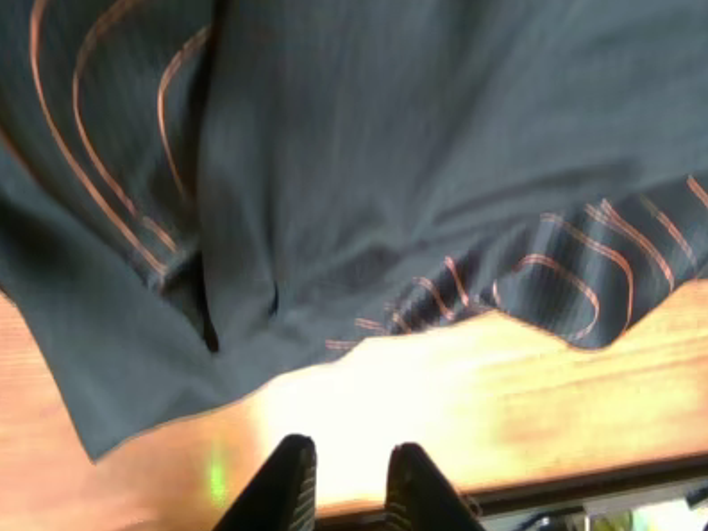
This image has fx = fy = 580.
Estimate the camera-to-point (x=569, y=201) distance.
approx. 7.1 in

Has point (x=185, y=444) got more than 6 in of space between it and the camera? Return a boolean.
true

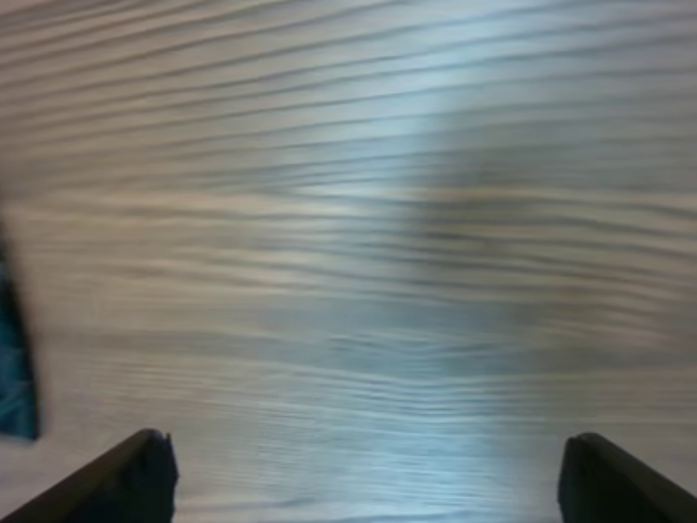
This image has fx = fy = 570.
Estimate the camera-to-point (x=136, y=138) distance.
approx. 10.7 in

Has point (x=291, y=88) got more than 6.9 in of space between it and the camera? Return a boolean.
true

